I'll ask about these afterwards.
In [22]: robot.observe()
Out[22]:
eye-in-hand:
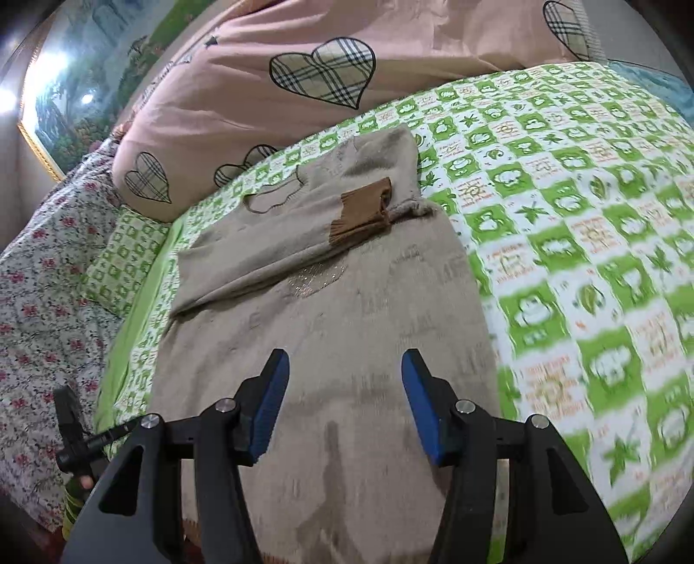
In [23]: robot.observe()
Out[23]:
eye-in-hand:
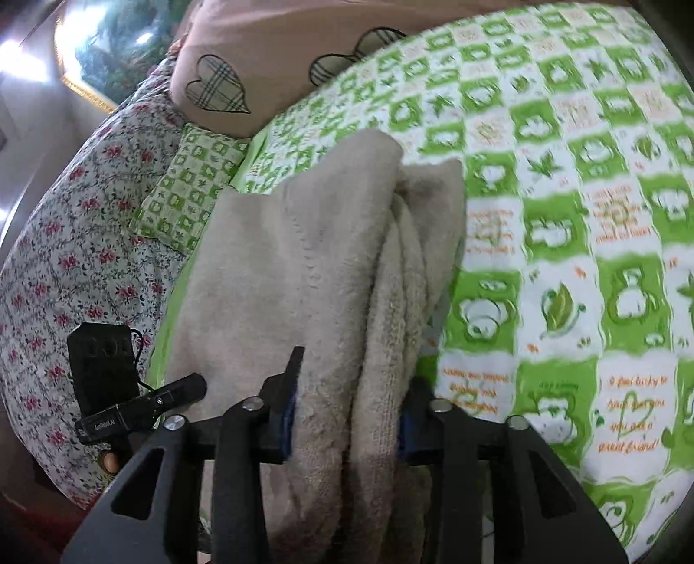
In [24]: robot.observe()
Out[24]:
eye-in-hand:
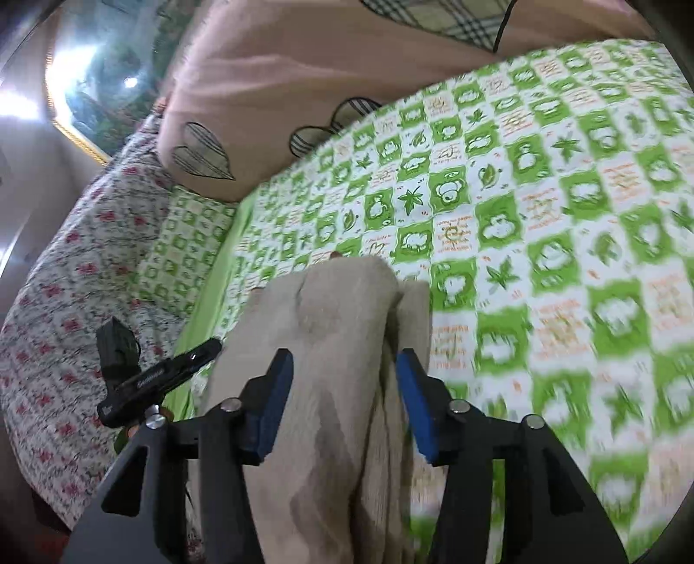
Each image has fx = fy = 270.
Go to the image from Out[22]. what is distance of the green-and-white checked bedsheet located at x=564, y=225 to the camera 0.147 metres
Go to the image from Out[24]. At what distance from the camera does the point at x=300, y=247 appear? 0.356 metres
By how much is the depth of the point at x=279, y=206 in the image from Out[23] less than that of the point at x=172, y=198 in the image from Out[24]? 0.458 metres
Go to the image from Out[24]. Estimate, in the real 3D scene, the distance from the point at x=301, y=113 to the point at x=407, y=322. 0.387 metres
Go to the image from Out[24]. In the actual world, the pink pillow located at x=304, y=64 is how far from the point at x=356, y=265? 0.333 metres
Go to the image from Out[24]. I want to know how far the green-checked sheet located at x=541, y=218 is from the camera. 0.153 metres
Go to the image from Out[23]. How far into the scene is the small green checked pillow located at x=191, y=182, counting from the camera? 0.565 metres
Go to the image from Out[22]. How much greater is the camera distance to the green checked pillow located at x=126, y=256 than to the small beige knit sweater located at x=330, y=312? 0.394 metres
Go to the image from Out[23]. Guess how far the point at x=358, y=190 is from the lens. 0.117 metres
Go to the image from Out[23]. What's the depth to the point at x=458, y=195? 0.141 metres
